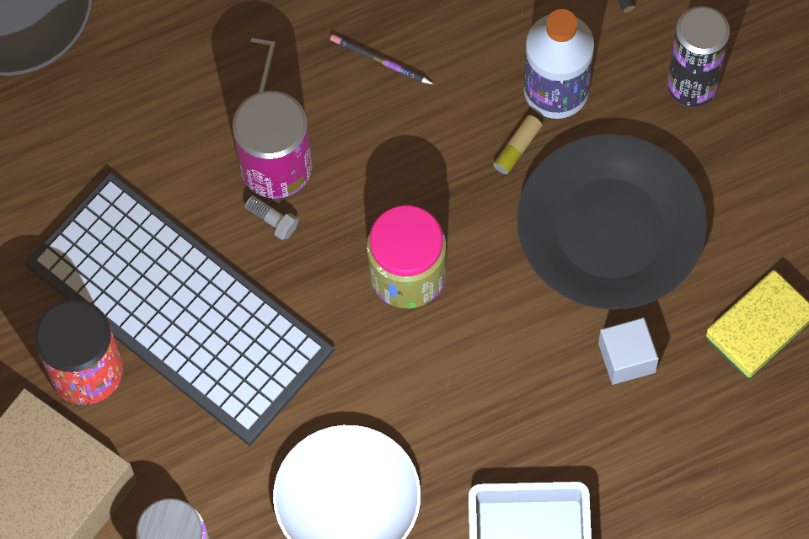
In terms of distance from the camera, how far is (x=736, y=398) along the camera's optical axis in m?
2.682

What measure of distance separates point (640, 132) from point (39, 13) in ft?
2.106

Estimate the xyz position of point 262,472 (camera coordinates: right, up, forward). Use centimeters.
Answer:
(-14.0, -20.0, 266.3)

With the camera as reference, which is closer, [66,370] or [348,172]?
[66,370]

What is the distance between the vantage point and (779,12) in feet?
9.300

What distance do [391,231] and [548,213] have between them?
0.190 metres

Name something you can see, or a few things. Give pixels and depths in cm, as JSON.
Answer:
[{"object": "pen", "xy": [379, 59], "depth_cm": 281.5}, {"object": "jar", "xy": [406, 256], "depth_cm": 263.5}]

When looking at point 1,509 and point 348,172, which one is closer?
point 1,509

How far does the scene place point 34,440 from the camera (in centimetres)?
261.1

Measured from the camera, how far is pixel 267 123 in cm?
267.8

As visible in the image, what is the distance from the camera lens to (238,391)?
2676 millimetres

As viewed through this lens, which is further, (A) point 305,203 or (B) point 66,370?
(A) point 305,203

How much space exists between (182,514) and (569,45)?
0.601 m

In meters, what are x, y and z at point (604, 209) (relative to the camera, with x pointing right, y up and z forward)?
(0.204, 0.061, 2.753)

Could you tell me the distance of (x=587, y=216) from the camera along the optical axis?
275.1 centimetres

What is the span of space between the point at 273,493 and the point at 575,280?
37.2 cm

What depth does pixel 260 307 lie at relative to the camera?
8.893 ft

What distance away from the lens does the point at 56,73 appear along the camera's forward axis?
9.264 ft
